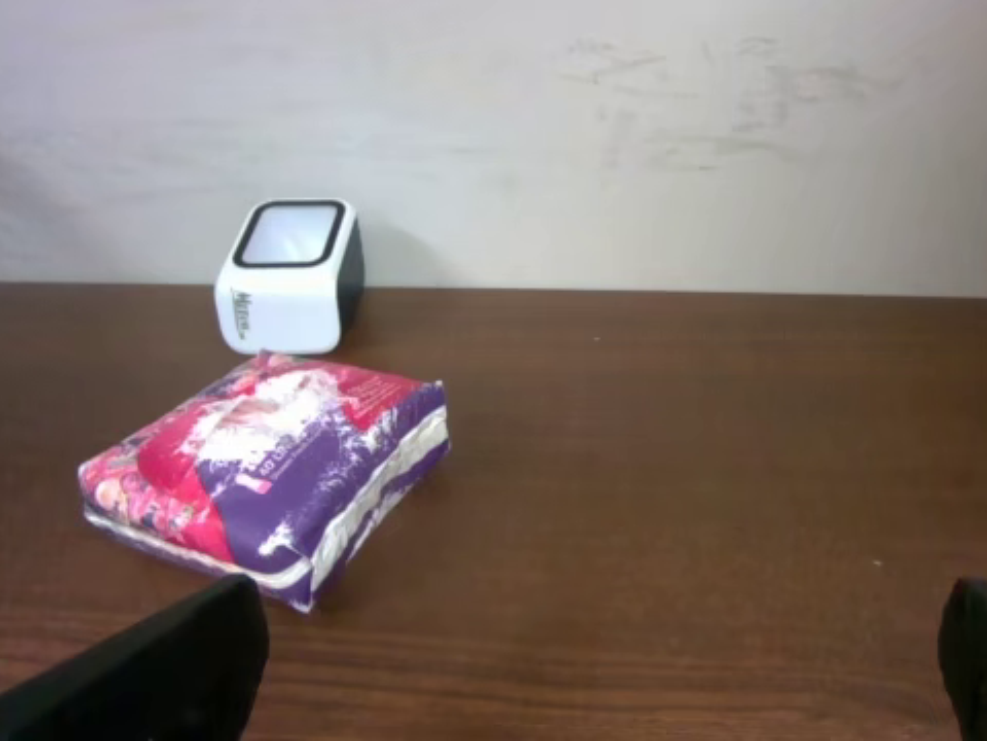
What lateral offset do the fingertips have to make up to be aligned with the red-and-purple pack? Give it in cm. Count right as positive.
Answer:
-15.0
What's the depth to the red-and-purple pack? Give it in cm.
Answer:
28.8
